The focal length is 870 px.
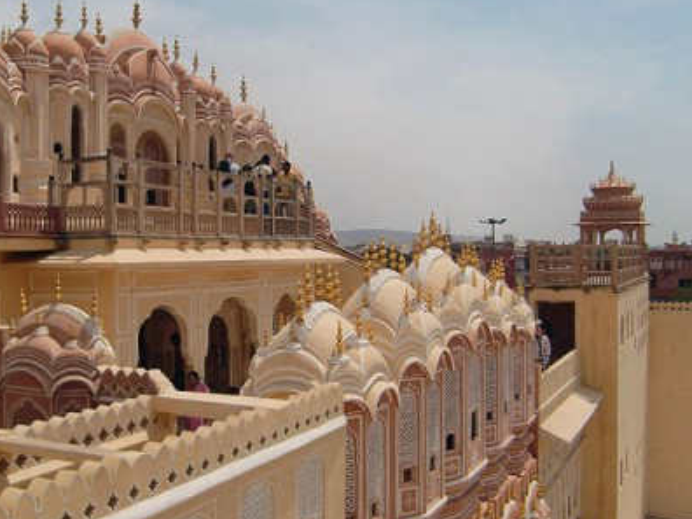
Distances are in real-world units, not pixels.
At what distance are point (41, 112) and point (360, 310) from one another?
7697 millimetres

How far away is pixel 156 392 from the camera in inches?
353

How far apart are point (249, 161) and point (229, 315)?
17.8ft

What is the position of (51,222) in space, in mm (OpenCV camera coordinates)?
(-4755, -595, 13714)

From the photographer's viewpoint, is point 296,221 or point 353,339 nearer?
point 353,339

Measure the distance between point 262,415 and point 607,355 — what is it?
1350cm

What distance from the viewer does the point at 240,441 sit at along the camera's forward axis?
22.7 feet

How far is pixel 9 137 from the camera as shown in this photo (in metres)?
14.4

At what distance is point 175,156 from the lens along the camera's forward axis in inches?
741

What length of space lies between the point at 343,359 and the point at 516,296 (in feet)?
23.2

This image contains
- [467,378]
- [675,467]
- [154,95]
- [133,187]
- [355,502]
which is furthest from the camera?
[675,467]

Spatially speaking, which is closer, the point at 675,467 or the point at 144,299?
the point at 144,299

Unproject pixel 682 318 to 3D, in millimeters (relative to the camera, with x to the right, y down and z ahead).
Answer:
(9411, 1673, 25123)

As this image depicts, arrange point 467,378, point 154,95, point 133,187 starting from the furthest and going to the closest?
1. point 154,95
2. point 133,187
3. point 467,378

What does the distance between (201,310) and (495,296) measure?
16.9 feet

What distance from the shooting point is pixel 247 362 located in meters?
18.6

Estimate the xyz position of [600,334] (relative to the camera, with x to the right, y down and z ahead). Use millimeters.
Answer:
(5487, 1631, 19243)

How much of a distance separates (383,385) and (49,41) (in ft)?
33.8

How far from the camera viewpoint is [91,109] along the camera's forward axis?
1642cm

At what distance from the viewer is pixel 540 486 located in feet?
49.3

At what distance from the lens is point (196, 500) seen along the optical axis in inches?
245

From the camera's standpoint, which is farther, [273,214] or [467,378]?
[273,214]

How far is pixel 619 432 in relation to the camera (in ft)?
63.3
